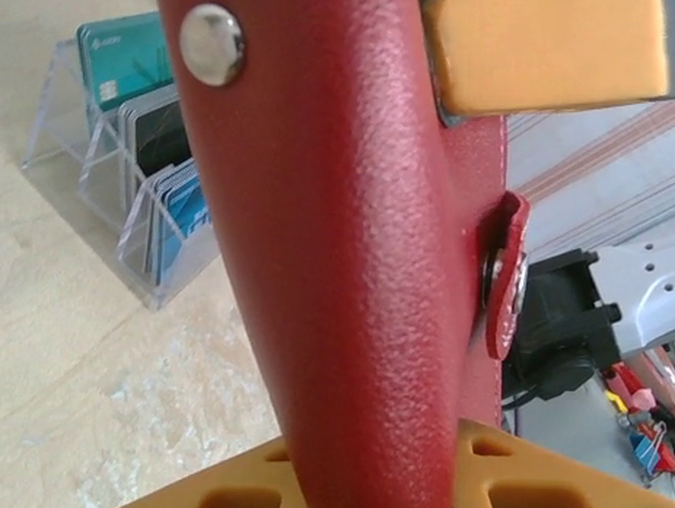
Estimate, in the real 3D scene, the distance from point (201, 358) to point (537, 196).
530 mm

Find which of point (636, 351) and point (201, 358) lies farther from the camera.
point (636, 351)

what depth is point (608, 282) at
387 mm

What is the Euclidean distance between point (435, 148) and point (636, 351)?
393 mm

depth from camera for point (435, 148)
51 mm

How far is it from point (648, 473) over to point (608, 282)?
522 mm

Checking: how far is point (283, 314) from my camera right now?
52 mm

